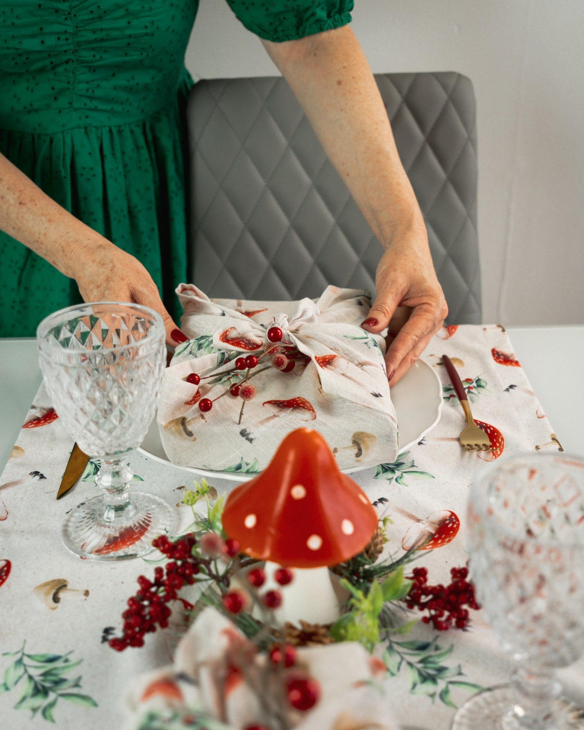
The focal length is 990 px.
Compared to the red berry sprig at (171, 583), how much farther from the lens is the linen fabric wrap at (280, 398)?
152 mm
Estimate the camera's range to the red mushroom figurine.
569 mm
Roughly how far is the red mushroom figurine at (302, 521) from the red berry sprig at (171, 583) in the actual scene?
99 mm
